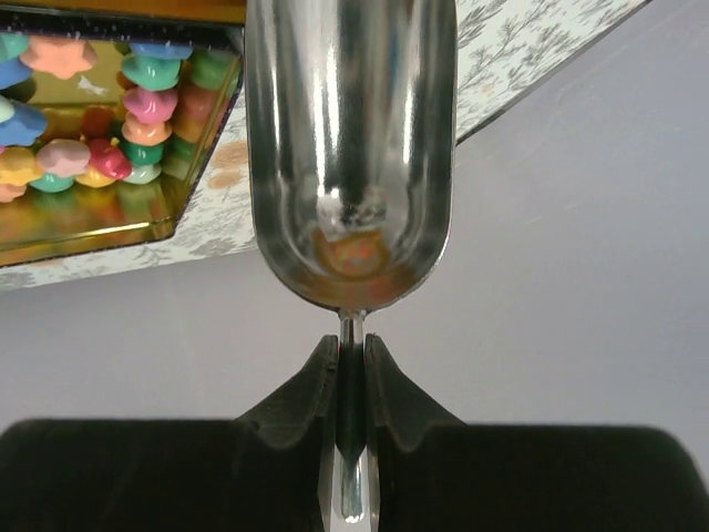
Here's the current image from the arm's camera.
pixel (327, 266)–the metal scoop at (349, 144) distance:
3.4 cm
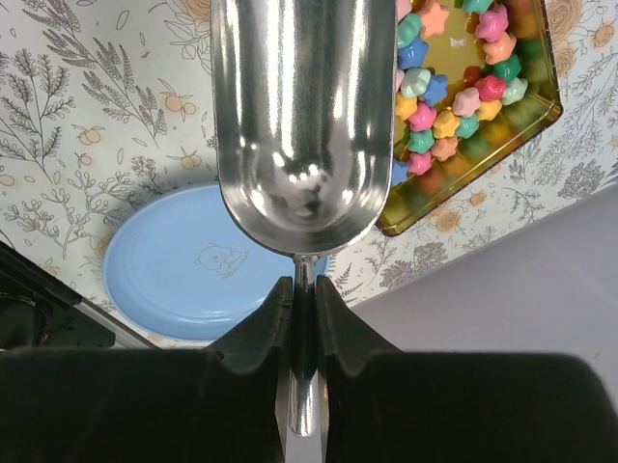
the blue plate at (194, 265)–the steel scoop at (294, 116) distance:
26.6 cm
